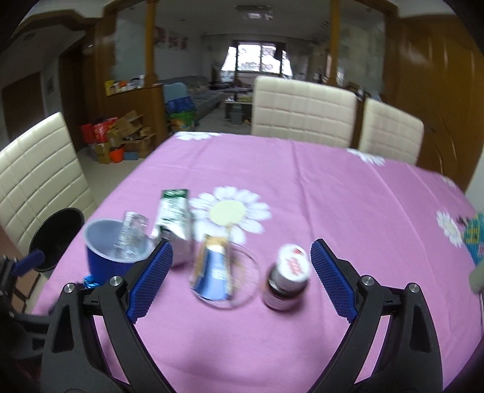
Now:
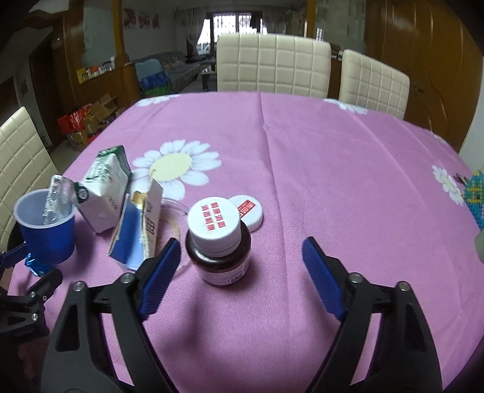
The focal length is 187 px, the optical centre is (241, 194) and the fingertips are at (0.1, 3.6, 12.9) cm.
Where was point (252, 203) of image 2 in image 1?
[300, 251]
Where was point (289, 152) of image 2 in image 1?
[323, 207]
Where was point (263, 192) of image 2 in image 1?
[305, 241]
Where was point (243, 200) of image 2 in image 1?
[292, 248]
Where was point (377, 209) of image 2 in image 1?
[388, 257]
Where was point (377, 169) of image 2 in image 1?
[390, 222]
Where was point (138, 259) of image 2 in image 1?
[215, 291]
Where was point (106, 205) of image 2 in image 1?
[184, 245]
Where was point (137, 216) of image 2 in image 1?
[210, 256]
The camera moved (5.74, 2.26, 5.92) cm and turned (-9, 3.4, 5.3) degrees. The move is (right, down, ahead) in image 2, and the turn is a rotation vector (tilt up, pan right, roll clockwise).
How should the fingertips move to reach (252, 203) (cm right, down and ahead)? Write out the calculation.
Match in image 1: (300, 251)
Lens distortion: too large to triangulate
Estimated depth ≈ 18.1 cm
Right of the camera = (x − centre x) × depth / focal length = (252 − 241) × 18.1 / 187 = 1.1 cm
Down from the camera = (y − centre y) × depth / focal length = (203 − 194) × 18.1 / 187 = 0.9 cm
Offset = (right, down, depth) − fingertips = (1.1, 0.9, 18.1) − (0.1, 3.6, 12.9) = (1.0, -2.7, 5.2) cm
Would closing now pinch that exact spot? no
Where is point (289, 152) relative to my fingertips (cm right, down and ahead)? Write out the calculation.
Match in image 1: (323, 207)
Lens distortion: too large to triangulate
Estimated depth ≈ 26.3 cm
Right of the camera ≈ 7.0 cm
Down from the camera ≈ -6.1 cm
Offset = (right, down, depth) − fingertips = (7.0, -6.1, 26.3) − (0.1, 3.6, 12.9) = (6.9, -9.7, 13.4) cm
Would closing now pinch that exact spot? no
